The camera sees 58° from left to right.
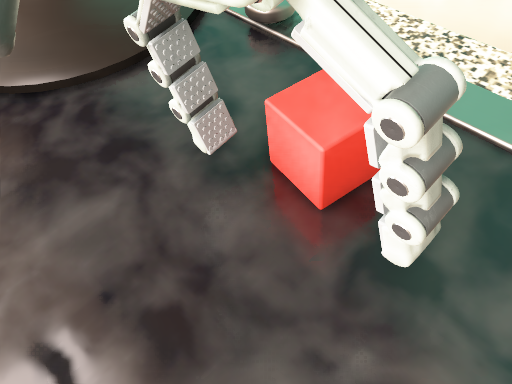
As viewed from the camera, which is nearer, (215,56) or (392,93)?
(392,93)

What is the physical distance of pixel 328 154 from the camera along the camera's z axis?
0.749ft

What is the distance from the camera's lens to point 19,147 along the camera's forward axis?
0.318 m

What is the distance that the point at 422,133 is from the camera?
121 millimetres

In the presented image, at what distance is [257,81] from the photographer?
340 mm

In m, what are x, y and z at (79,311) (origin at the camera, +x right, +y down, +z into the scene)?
(-0.090, 0.061, 0.237)

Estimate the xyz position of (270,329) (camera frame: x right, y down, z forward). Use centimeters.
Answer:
(0.7, 6.6, 22.2)

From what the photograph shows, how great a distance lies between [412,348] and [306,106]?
12.9cm

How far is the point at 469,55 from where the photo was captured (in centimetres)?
36.5

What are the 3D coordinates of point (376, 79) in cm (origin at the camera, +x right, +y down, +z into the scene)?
(3.3, -3.0, 12.5)

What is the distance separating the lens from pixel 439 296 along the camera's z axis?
0.225 metres

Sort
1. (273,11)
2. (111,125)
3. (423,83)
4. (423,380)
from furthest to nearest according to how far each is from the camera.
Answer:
(273,11), (111,125), (423,380), (423,83)

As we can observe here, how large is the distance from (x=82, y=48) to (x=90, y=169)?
0.392 ft

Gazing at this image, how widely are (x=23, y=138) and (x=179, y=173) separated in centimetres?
12.2

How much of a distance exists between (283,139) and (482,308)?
12.9 cm

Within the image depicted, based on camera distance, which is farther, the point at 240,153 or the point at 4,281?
the point at 240,153

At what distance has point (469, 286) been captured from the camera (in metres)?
0.226

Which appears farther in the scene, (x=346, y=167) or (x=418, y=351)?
(x=346, y=167)

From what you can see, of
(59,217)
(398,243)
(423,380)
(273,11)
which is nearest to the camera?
(398,243)

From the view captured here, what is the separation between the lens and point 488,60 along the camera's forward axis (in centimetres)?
35.9

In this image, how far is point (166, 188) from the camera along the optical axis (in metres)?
0.283

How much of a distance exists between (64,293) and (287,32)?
0.829 feet

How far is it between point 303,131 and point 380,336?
0.105 metres
